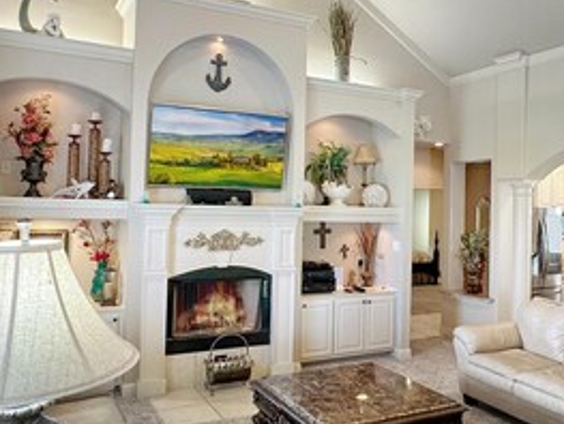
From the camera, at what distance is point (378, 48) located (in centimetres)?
707

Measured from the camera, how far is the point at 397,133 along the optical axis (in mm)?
6619

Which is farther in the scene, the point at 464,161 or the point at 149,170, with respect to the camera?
the point at 464,161

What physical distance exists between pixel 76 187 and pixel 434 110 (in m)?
4.64

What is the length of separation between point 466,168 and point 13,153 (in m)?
5.54

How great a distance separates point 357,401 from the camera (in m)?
3.57

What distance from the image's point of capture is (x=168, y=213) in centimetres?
521

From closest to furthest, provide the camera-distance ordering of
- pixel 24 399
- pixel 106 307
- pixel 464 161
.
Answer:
pixel 24 399, pixel 106 307, pixel 464 161

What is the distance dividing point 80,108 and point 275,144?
1.89 metres

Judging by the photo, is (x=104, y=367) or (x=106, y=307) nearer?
(x=104, y=367)

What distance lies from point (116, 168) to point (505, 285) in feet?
15.3

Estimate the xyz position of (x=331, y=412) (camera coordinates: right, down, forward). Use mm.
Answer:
(313, 1188, 3399)

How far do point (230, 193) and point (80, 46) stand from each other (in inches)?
74.5

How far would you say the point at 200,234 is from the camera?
215 inches

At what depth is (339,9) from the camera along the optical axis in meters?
6.44

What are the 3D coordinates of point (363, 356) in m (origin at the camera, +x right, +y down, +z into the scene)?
(0.95, 1.62, 6.38)

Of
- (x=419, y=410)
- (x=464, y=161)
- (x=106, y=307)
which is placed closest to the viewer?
(x=419, y=410)

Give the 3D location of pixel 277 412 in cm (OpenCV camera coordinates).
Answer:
(-1, 127, 367)

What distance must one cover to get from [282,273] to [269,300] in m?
0.31

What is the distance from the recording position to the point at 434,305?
7.71 metres

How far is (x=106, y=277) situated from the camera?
17.9 feet

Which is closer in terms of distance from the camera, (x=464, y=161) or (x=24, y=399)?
(x=24, y=399)

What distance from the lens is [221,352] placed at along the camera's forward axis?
5.52 metres
